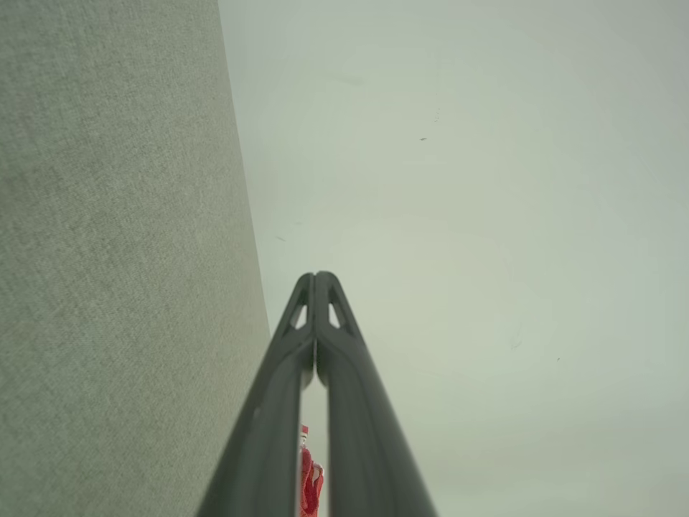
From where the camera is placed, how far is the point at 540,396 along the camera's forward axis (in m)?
0.61

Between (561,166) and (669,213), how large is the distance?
0.537 feet

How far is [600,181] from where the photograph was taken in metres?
0.46

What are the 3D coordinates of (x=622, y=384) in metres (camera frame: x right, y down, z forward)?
(0.458, 0.208, 0.591)

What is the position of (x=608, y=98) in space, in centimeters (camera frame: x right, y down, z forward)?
(30.1, -18.4, 42.3)

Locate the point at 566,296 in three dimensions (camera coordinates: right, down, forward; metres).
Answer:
(0.317, 0.055, 0.521)

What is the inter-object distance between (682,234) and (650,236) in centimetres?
4.6

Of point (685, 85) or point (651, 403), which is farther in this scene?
point (651, 403)

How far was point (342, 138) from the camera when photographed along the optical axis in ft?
1.56

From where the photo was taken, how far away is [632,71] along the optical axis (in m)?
0.41

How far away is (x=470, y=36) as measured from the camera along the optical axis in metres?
0.42

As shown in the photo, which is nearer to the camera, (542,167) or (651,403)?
(542,167)

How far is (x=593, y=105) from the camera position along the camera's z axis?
1.399 ft

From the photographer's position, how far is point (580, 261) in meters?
0.50

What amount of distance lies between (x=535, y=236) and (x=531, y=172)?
8.9 centimetres

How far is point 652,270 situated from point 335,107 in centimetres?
48.5

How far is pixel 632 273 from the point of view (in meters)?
0.50

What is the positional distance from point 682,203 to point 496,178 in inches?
9.53

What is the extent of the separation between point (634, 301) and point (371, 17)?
52.8cm

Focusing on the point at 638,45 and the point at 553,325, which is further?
the point at 553,325

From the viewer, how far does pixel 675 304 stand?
1.774 feet
